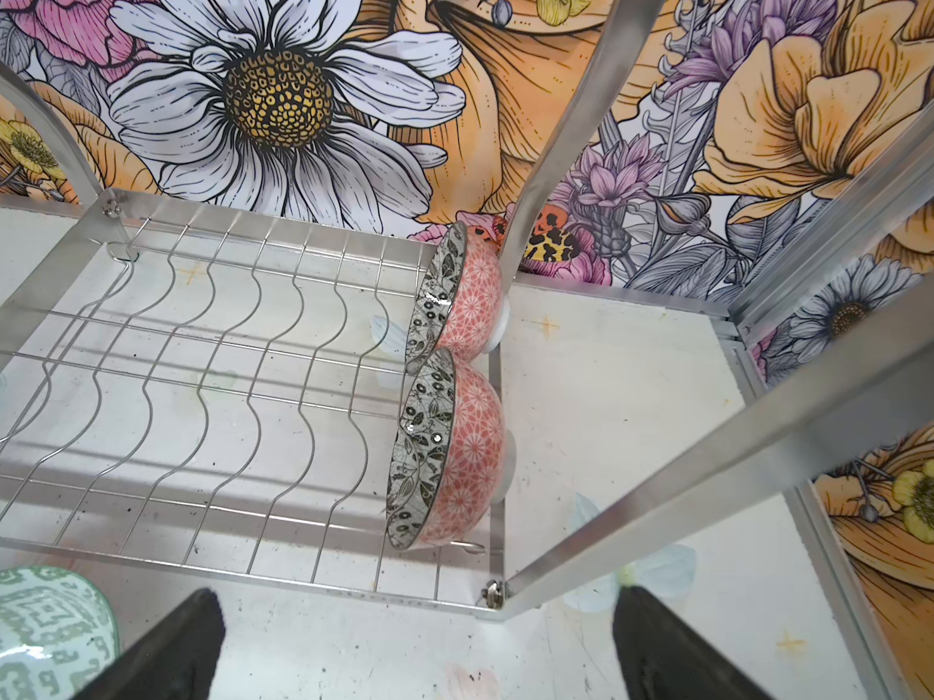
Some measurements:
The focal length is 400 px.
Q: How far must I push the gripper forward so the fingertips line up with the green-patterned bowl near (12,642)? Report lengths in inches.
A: 3.3
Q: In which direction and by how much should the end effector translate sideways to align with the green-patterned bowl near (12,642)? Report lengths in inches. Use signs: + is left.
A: 9.1
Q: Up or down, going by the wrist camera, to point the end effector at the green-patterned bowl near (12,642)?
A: down
